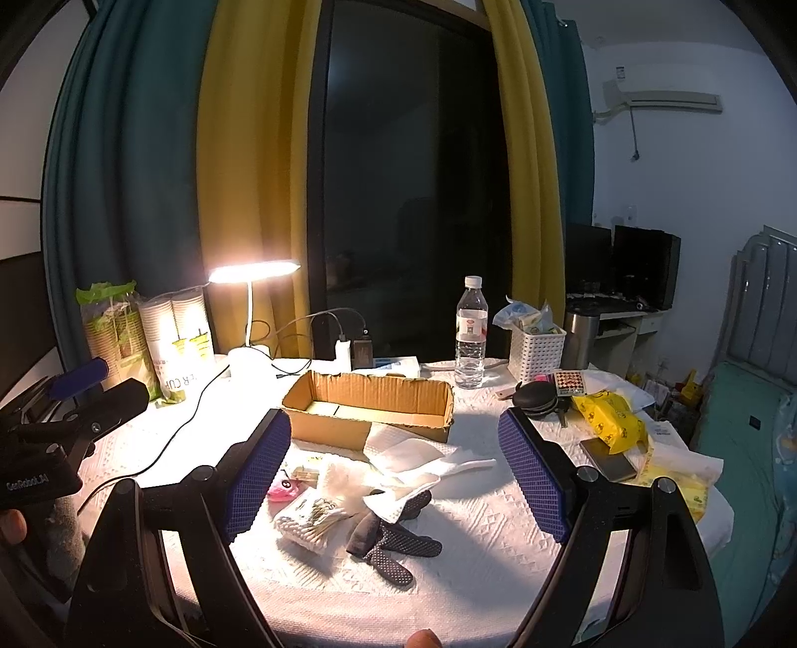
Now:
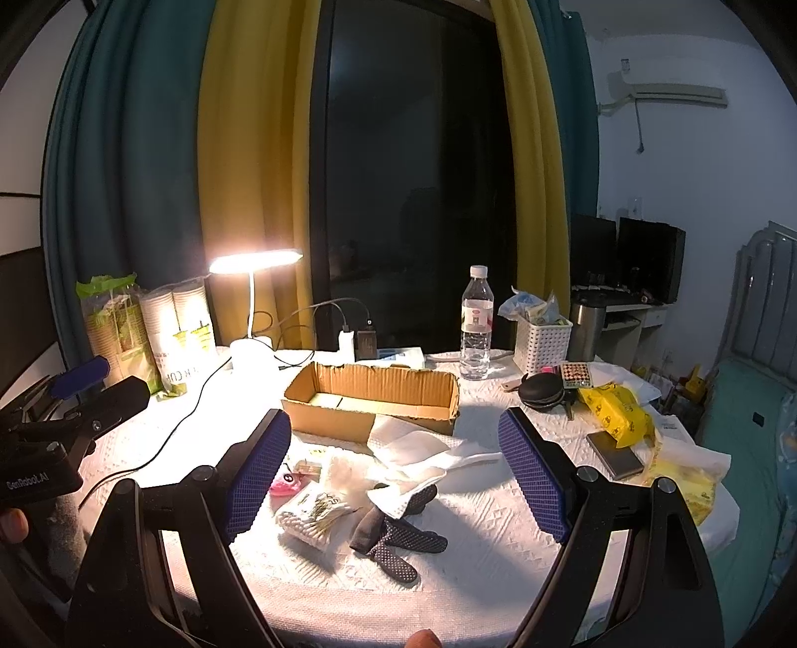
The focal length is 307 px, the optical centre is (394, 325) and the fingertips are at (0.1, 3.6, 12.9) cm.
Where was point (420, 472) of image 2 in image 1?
[414, 478]
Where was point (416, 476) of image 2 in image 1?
[411, 482]
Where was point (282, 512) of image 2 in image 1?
[280, 517]
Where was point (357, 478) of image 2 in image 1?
[354, 485]
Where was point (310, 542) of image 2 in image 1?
[307, 546]
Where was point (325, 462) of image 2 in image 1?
[322, 469]
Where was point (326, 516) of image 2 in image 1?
[323, 521]
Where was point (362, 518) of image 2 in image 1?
[359, 523]
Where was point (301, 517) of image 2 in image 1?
[298, 522]
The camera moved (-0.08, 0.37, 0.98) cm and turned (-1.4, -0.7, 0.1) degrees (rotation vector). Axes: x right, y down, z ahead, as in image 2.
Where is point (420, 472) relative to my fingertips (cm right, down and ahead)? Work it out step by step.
In image 1: (414, 478)
Lens distortion: small
Without the rotation = (414, 478) rotated by (1.4, 0.7, -0.1) degrees = (418, 469)
Disparity in y = 469 - 472 = -3 px, too small to triangulate
Estimated depth ~ 28.6 cm
Right of the camera ~ 2.6 cm
Down from the camera ~ 14.9 cm
Offset = (right, down, depth) - fingertips = (2.6, 14.9, 28.6) - (0.1, 3.6, 12.9) = (2.5, 11.3, 15.7) cm
Would the fingertips close on that exact spot? no
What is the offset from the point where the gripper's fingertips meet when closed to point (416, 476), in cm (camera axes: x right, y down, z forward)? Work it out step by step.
In image 1: (411, 482)
Lens distortion: small
Without the rotation = (411, 482) rotated by (1.4, 0.7, -0.1) degrees = (415, 473)
Disparity in y = 473 - 476 = -3 px, too small to triangulate
Estimated depth ~ 28.3 cm
Right of the camera ~ 2.2 cm
Down from the camera ~ 15.2 cm
Offset = (right, down, depth) - fingertips = (2.2, 15.2, 28.3) - (0.1, 3.6, 12.9) = (2.1, 11.6, 15.4) cm
Would the fingertips close on that exact spot? no
